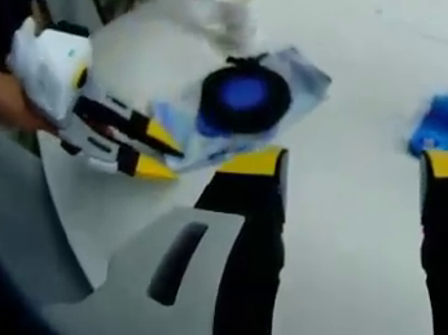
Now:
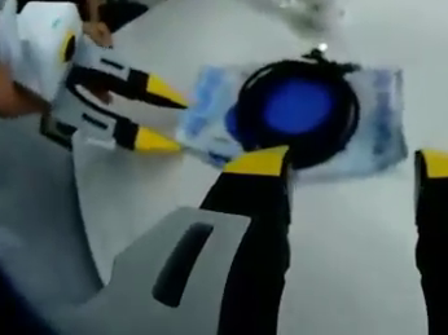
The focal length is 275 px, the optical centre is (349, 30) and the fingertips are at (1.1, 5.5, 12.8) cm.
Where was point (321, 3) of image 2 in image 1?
[236, 23]
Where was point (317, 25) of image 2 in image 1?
[234, 42]
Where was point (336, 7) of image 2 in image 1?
[248, 27]
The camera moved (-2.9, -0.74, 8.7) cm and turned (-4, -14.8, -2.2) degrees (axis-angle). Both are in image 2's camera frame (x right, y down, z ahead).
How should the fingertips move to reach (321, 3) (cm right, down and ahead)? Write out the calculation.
In image 1: (236, 23)
Lens distortion: small
Without the rotation = (236, 23) rotated by (4, 14.8, 2.2) degrees = (313, 2)
Disparity in x = 313 - 321 = -8 px, too small to triangulate
Depth: about 31.6 cm
Right of the camera = (x - centre x) * depth / focal length = (321 - 349) * 31.6 / 275 = -3.2 cm
Down from the camera = (y - centre y) * depth / focal length = (3 - 30) * 31.6 / 275 = -3.1 cm
From the fingertips = (right, down, depth) - fingertips = (-3.2, -3.1, 31.6) - (1.1, 5.5, 12.8) = (-4.3, -8.6, 18.8) cm
If I closed now, would that point be between the fingertips? no
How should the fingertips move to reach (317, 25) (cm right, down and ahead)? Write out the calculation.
In image 1: (234, 42)
Lens distortion: small
Without the rotation = (234, 42) rotated by (4, 14.8, 2.2) degrees = (311, 20)
Disparity in x = 311 - 317 = -6 px, too small to triangulate
Depth: about 34.3 cm
Right of the camera = (x - centre x) * depth / focal length = (317 - 349) * 34.3 / 275 = -4.0 cm
Down from the camera = (y - centre y) * depth / focal length = (25 - 30) * 34.3 / 275 = -0.6 cm
From the fingertips = (right, down, depth) - fingertips = (-4.0, -0.6, 34.3) - (1.1, 5.5, 12.8) = (-5.1, -6.1, 21.5) cm
If I closed now, would that point be between the fingertips? no
